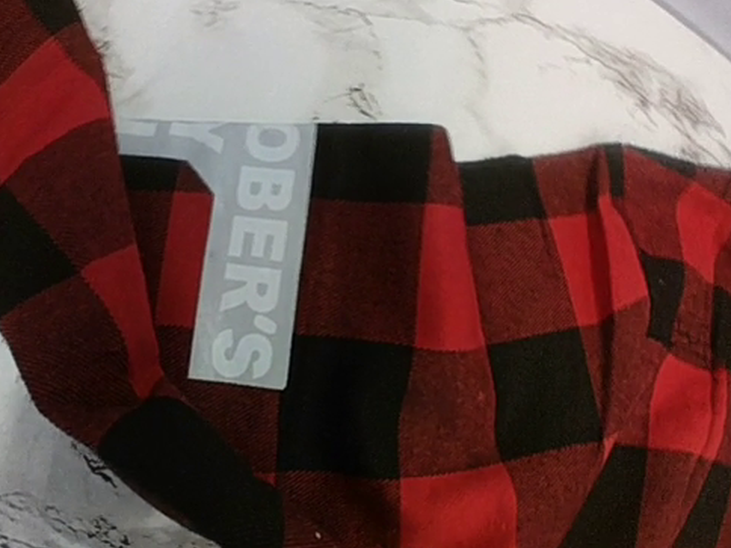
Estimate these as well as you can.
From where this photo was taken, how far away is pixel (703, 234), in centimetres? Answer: 18.5 centimetres
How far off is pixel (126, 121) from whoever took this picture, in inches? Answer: 5.5 inches
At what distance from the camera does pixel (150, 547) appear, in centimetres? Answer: 11.8 centimetres
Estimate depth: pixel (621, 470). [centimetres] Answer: 15.4 centimetres
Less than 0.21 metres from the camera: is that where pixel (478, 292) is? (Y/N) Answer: Y
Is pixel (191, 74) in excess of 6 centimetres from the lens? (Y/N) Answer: Y
